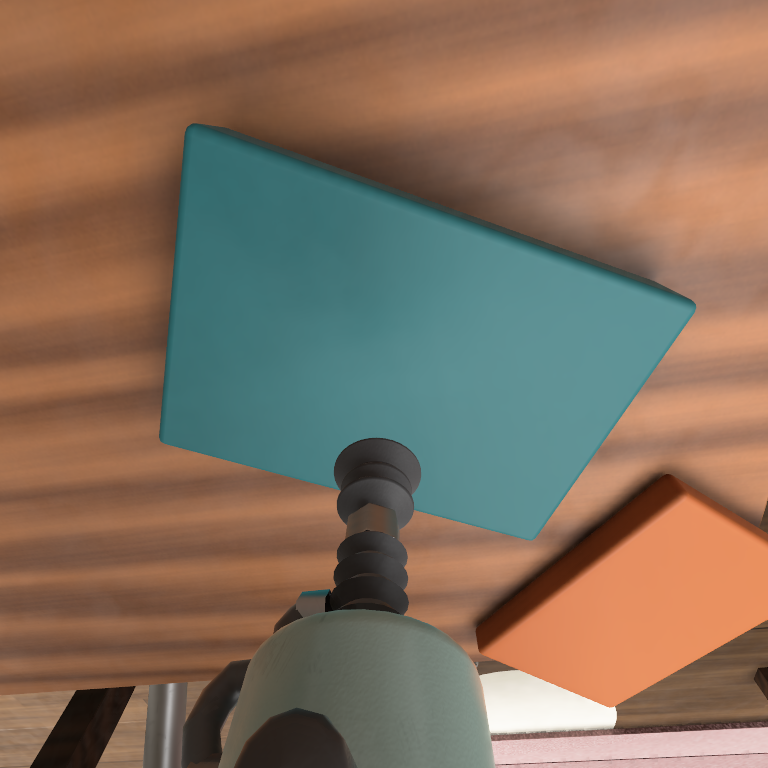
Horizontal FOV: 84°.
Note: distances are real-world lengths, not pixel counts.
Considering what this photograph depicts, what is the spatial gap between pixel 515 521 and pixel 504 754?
5.812ft

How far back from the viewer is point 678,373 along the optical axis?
0.216 m

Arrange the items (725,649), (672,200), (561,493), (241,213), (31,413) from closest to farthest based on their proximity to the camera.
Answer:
1. (241,213)
2. (672,200)
3. (561,493)
4. (31,413)
5. (725,649)

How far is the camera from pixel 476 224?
0.155m

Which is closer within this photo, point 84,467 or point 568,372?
point 568,372

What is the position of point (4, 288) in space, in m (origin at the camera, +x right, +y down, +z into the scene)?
(-0.182, -0.046, 0.206)

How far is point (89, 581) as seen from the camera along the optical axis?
1.010ft

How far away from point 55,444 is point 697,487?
0.376m

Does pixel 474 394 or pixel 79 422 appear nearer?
pixel 474 394

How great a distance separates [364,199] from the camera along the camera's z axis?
0.494 feet

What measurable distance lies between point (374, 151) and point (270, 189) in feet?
0.164

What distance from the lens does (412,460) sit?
0.387 ft

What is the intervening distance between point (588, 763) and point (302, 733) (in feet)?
6.726

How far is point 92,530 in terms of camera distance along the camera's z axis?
28.3cm

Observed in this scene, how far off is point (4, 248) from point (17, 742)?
2.307m

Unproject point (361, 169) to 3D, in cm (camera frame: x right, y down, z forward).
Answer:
(-0.9, -8.9, 17.6)

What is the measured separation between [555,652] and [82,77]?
0.407 metres

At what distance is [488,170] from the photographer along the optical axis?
0.575 feet

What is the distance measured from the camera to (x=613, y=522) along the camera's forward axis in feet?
0.843

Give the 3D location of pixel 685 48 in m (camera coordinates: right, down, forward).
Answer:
(0.109, -0.121, 0.155)

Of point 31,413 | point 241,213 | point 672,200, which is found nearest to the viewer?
point 241,213

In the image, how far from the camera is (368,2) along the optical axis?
0.151 metres

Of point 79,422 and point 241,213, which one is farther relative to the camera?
point 79,422
